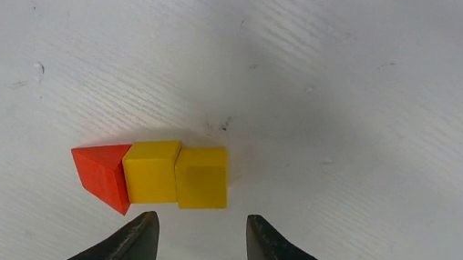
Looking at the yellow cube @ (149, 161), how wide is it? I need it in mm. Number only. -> 24
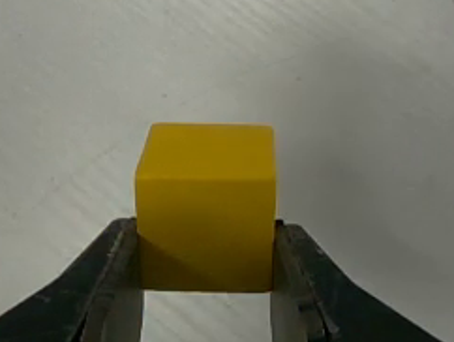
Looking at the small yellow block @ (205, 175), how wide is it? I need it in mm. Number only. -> 25
